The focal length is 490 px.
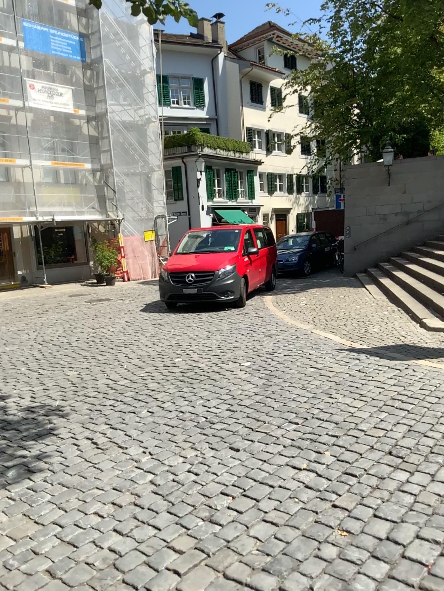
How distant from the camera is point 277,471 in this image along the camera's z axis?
124 inches

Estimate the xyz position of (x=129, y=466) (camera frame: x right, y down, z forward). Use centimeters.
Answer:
(-63, 117, 331)

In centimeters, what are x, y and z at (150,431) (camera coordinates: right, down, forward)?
(-58, 110, 387)

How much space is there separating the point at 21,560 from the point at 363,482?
6.34ft

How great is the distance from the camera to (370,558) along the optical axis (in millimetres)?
2221

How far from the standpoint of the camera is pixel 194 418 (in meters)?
4.09

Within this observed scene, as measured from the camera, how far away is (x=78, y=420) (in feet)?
13.5

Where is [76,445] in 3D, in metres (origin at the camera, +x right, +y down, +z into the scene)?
(-1.11, 1.15, 3.68)

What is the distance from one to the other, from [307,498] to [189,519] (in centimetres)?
68

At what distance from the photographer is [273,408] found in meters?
4.19

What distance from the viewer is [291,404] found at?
14.0 ft

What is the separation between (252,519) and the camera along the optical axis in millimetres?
2602

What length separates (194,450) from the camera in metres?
3.50

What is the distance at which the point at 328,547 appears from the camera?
2.33 meters

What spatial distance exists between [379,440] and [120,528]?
192 centimetres
